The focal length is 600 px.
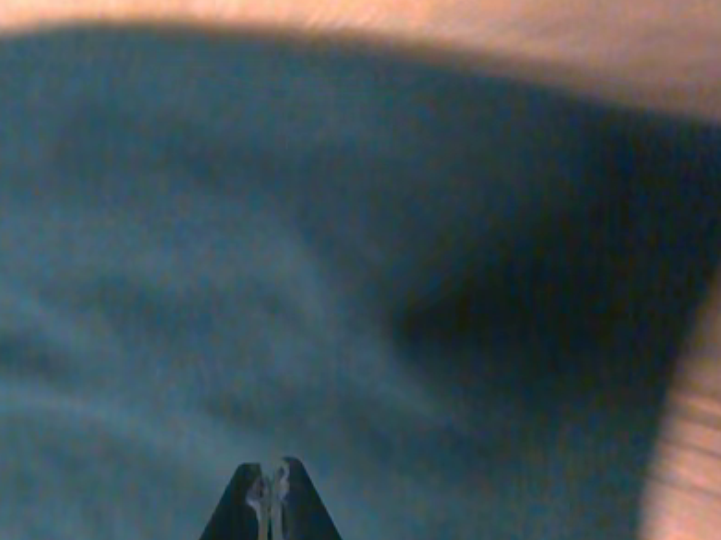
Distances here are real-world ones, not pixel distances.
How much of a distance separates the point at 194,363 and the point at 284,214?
4.5 cm

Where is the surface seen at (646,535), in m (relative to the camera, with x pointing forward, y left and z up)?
(0.133, -0.059, -0.056)

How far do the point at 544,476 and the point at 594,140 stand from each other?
0.237 ft

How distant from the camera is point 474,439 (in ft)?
0.454

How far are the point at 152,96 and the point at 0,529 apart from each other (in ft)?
0.455

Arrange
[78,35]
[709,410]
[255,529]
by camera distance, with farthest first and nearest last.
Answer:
1. [78,35]
2. [709,410]
3. [255,529]

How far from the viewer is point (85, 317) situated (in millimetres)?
155

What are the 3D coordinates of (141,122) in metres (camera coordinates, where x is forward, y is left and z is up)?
(0.151, 0.057, 0.039)

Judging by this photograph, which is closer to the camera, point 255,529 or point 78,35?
point 255,529

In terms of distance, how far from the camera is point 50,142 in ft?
0.510

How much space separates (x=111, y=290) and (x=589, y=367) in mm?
117

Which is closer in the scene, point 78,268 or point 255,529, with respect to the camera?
point 255,529

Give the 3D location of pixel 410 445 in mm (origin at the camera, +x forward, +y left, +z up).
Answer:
(141, -11, -41)

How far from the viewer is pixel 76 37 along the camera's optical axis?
153 mm

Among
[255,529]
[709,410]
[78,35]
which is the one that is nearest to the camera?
[255,529]

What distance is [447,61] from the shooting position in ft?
0.453

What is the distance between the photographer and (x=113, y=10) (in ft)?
0.497

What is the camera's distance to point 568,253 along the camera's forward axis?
0.135 meters

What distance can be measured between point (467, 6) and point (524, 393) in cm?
8.5

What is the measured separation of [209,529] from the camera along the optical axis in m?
0.067

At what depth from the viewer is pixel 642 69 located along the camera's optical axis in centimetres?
13.2

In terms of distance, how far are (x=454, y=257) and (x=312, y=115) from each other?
1.85 inches
